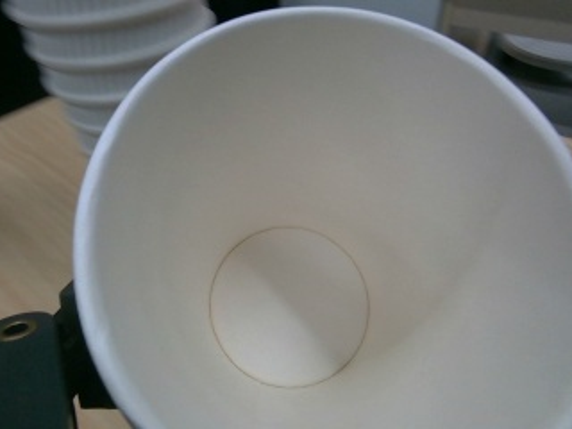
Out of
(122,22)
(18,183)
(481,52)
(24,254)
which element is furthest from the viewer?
(481,52)

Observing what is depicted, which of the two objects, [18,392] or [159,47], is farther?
[159,47]

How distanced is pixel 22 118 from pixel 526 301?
591 mm

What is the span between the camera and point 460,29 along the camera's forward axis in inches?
57.13

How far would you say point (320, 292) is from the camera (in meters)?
0.10

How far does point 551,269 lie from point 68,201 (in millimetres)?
391

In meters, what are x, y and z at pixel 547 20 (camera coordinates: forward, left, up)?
(1.197, -0.802, 0.595)

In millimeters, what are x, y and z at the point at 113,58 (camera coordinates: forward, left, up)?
(148, 67, 61)

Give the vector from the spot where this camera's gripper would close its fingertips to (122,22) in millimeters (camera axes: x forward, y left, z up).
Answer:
(27, 66, 77)

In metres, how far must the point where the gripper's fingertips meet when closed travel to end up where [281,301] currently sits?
0.02

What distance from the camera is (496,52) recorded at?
1.85 m

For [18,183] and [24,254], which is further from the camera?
[18,183]

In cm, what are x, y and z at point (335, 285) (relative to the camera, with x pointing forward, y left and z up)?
(10.5, -1.3, -1.9)

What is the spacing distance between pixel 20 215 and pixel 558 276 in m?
0.41

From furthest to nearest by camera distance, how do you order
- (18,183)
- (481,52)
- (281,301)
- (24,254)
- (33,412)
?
1. (481,52)
2. (18,183)
3. (24,254)
4. (281,301)
5. (33,412)

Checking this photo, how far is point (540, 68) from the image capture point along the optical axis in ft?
5.67

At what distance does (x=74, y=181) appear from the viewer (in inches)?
15.21

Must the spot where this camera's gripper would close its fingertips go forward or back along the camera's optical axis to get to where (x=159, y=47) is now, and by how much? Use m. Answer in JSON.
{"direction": "forward", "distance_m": 0.040}

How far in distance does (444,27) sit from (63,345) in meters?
1.60

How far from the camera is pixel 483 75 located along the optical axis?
69mm

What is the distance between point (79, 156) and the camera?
41.9 cm

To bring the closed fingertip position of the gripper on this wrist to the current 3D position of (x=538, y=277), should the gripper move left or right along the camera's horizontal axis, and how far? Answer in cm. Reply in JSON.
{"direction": "right", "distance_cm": 3.6}

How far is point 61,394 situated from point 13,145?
1.654 ft

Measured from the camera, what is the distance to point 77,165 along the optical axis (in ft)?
1.33

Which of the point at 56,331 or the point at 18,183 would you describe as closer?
the point at 56,331

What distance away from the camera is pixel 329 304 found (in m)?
0.10

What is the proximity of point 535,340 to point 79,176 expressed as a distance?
1.375 ft
